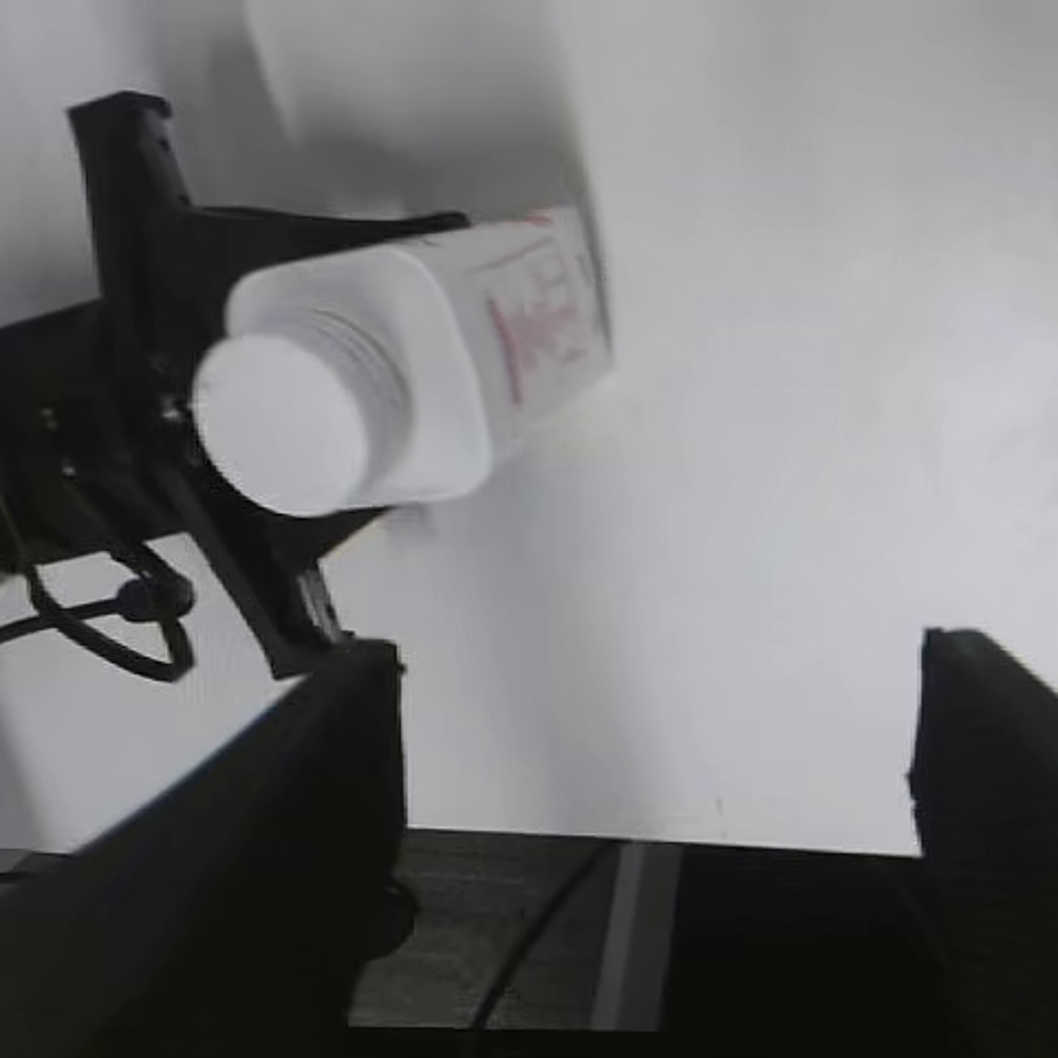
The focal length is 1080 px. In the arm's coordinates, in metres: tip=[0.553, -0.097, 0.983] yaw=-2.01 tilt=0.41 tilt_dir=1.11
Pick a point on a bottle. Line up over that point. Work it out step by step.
Bottle: pixel (380, 373)
Where the gripper would land: (945, 308)
Offset right in the picture: about -0.094 m
Offset up in the picture: about 0.005 m (measured in the arm's xy plane; from this camera angle, the point appears below the landing spot)
Picture right, in the arm's axes = (cos(yaw), sin(yaw)) = (cos(-2.01), sin(-2.01)) = (-0.425, -0.905)
Picture up, in the arm's axes = (-sin(yaw), cos(yaw)) = (0.905, -0.425)
Move = offset right * picture right + offset up * picture up = -0.094 * (-0.425, -0.905) + 0.005 * (0.905, -0.425) = (0.044, 0.083) m
Target = tip + move = (0.553, -0.097) + (0.044, 0.083) = (0.597, -0.014) m
Length of the move = sqrt(0.044^2 + 0.083^2) = 0.094 m
Lined up before moving (within 0.02 m)? 0.094 >= 0.02, so no
